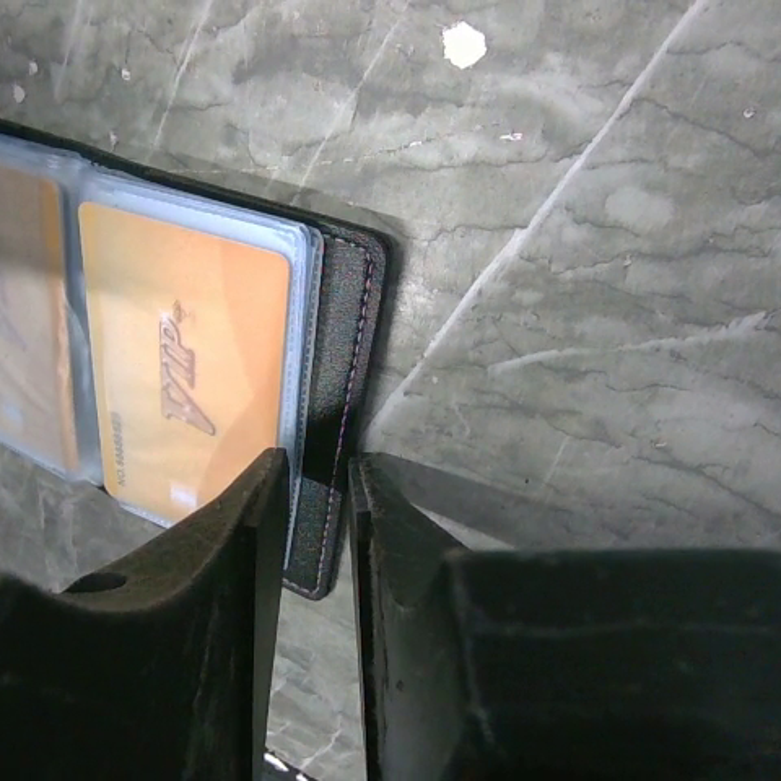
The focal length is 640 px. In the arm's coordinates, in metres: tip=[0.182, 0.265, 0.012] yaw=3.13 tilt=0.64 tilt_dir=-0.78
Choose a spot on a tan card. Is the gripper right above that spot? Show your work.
Tan card: at (189, 305)
Where the gripper would land: (330, 458)
Offset right in the picture ~ -0.032 m
Offset up in the picture ~ 0.035 m
Picture right, in the arm's axes = (cos(yaw), sin(yaw)) = (cos(3.13), sin(3.13)) = (-1.000, 0.012)
Picture up, in the arm's axes = (-sin(yaw), cos(yaw)) = (-0.012, -1.000)
Move = offset right * picture right + offset up * picture up = -0.032 * (-1.000, 0.012) + 0.035 * (-0.012, -1.000) = (0.032, -0.035) m
New position = tip + move = (0.182, 0.265) + (0.032, -0.035) = (0.214, 0.230) m
Distance to move = sqrt(0.032**2 + (-0.035)**2) = 0.047 m
Lined up (within 0.02 m)? 0.047 >= 0.02, so no
